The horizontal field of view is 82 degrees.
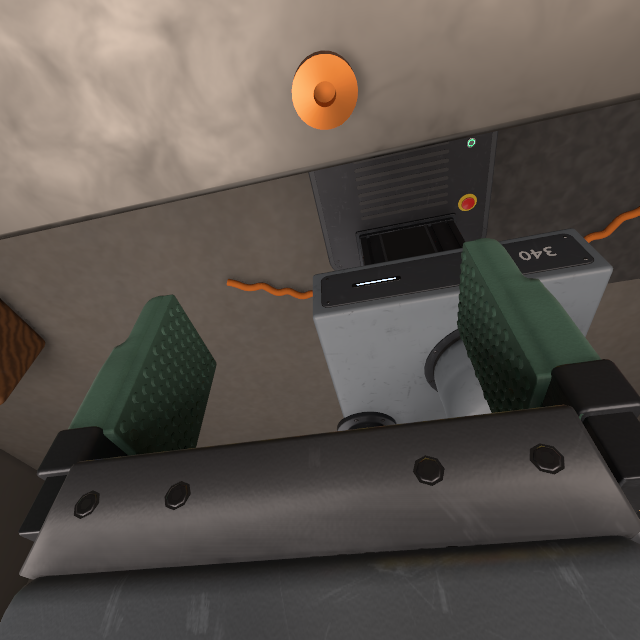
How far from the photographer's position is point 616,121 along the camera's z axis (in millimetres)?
1074

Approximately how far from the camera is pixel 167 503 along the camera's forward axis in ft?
0.210

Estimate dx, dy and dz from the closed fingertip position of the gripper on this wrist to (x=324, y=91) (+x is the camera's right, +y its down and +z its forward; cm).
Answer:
(0.3, -20.4, 20.3)

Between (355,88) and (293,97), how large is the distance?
2.15 inches

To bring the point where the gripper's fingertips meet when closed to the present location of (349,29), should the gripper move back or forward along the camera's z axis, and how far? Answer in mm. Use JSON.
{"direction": "forward", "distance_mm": 175}

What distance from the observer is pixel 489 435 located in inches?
2.40

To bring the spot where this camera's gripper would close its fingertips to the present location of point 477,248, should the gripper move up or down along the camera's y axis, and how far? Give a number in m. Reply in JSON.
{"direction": "up", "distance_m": 0.018}

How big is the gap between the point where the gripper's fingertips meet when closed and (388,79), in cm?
29.8

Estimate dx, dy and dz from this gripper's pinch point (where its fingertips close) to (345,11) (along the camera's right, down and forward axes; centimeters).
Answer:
(2.0, -24.7, 16.7)

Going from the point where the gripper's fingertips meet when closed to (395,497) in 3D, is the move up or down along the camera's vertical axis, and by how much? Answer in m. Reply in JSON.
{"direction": "down", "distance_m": 0.031}

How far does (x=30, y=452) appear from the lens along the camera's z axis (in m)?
2.389

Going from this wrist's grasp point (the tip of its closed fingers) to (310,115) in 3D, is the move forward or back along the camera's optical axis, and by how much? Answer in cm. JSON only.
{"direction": "forward", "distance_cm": 20.3}

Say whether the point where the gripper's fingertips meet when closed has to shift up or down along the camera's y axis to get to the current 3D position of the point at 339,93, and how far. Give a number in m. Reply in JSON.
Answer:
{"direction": "up", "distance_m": 0.195}

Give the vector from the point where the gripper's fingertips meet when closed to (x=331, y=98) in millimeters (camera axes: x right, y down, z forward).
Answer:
(10, -200, 207)

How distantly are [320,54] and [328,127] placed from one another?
56 mm

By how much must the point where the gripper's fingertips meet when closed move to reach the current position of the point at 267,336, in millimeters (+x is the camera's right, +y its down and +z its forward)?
(-240, 78, 1545)

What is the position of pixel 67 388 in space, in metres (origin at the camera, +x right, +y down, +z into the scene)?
(-1.318, 0.358, 1.925)

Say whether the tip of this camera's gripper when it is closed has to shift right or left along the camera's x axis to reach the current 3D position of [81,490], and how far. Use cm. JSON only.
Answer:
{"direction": "left", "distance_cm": 4.6}

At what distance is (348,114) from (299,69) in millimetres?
55

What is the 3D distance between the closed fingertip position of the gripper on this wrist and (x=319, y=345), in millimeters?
1596
